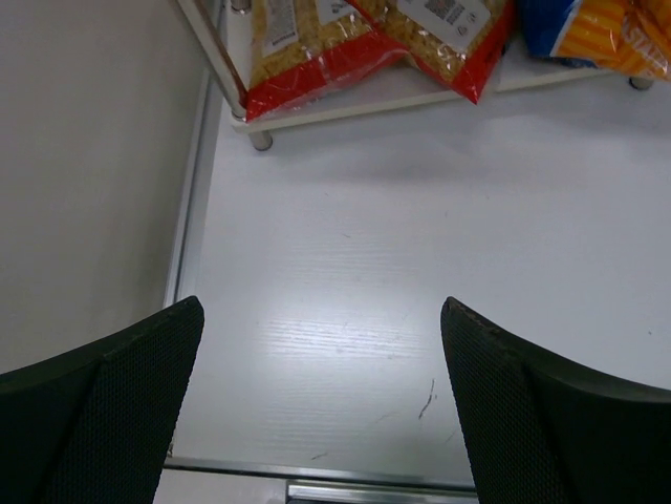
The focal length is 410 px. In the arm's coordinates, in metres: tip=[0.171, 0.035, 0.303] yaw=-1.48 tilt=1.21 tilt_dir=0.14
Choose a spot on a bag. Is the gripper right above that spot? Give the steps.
Bag: at (316, 46)
Where the gripper would land: (367, 361)
Gap right in the image ~ -0.037 m
Gap up in the image ~ 0.285 m
Image right, in the arm's axes = (cos(yaw), sin(yaw)) = (cos(-1.48), sin(-1.48)) = (0.091, -0.996)
Image up, in the arm's axes = (-sin(yaw), cos(yaw)) = (0.996, 0.091)
Move = gap right * image right + gap up * image up = -0.037 * (0.091, -0.996) + 0.285 * (0.996, 0.091) = (0.280, 0.063) m
Goal = tip + move = (0.171, 0.035) + (0.280, 0.063) = (0.451, 0.098) m
Distance to move = sqrt(0.280**2 + 0.063**2) = 0.287 m
Lined up (within 0.02 m)? 0.287 >= 0.02, so no
